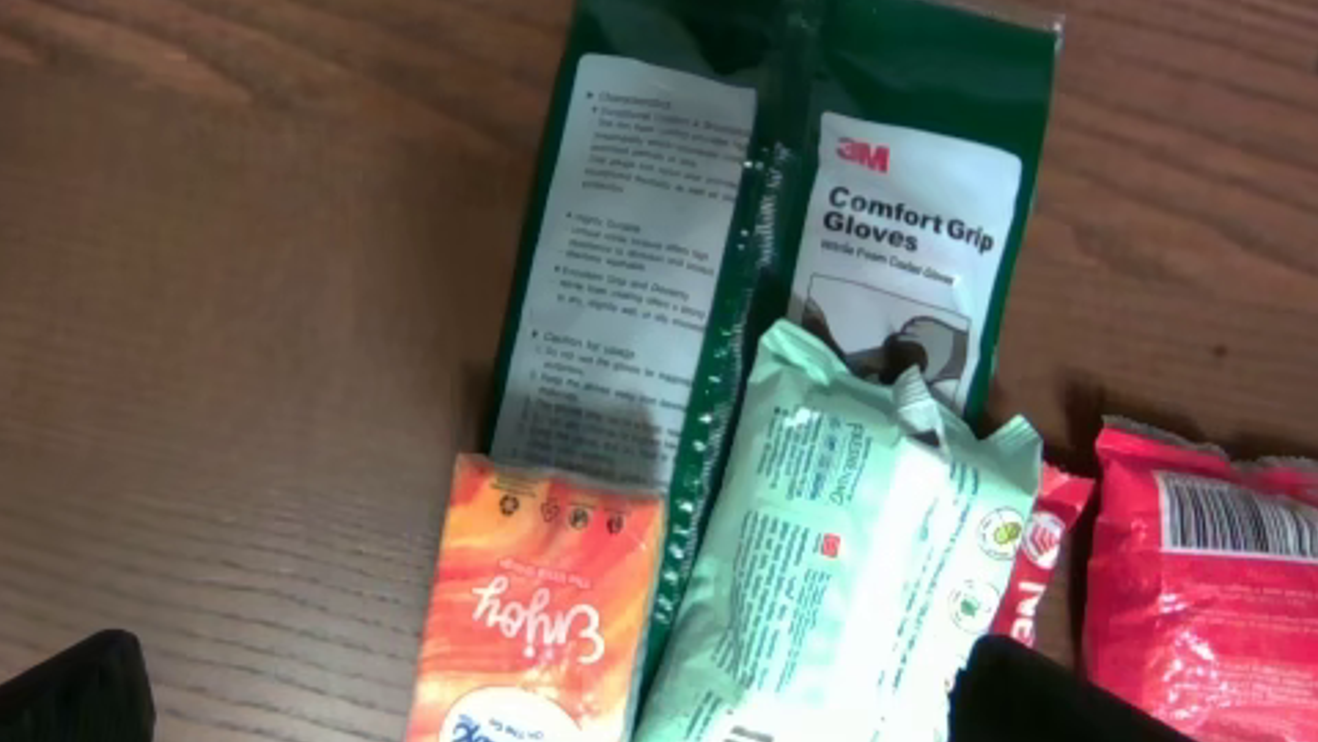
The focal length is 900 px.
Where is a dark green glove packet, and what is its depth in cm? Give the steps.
Position in the image: (866, 177)
Edge pixels: (519, 268), (991, 373)
Apparent size = sqrt((991 - 519)^2 + (373 - 268)^2) = 484 px
Physical size ≈ 13.6 cm
Depth = focal length * physical size / apparent size = 900 * 13.6 / 484 = 25.3 cm
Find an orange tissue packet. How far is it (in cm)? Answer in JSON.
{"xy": [539, 644], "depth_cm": 20.2}
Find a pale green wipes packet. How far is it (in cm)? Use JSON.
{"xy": [827, 559], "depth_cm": 21.4}
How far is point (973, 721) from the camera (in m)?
0.092
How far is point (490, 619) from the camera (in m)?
0.205
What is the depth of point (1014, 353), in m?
0.256
